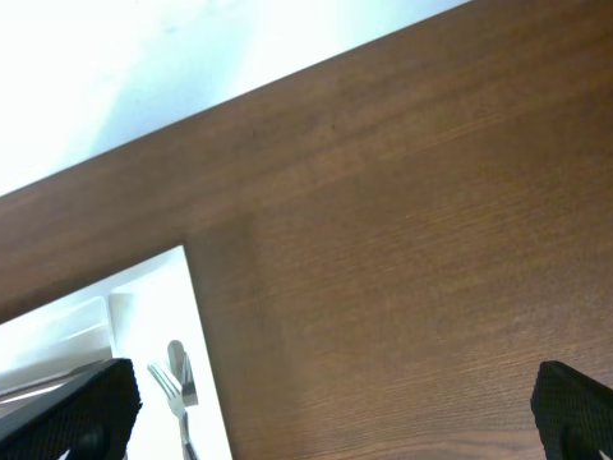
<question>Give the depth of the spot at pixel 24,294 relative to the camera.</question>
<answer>Around 51.8 centimetres.</answer>
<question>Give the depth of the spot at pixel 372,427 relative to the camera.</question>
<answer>Around 35.2 centimetres.</answer>
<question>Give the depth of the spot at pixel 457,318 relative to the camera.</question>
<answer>Around 35.2 centimetres.</answer>
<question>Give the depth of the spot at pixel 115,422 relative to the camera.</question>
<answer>Around 8.9 centimetres.</answer>
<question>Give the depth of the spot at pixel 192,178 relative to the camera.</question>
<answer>Around 48.4 centimetres.</answer>
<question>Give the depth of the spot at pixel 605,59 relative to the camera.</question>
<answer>Around 36.8 centimetres.</answer>
